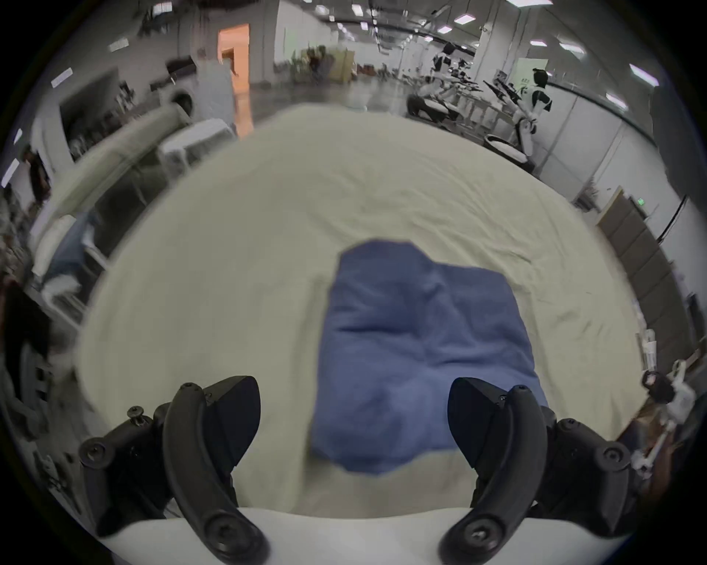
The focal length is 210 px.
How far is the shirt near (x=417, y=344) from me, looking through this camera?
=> 19.4 centimeters
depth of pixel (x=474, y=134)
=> 286.3 centimeters
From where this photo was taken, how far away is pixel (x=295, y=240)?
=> 25.3 centimeters
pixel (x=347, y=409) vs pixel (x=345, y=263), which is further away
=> pixel (x=345, y=263)
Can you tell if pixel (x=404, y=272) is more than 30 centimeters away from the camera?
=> no
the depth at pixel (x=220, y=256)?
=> 23.1 centimeters
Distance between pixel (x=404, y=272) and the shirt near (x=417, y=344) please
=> 7.9 centimeters
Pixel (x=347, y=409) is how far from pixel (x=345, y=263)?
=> 15.1 centimeters
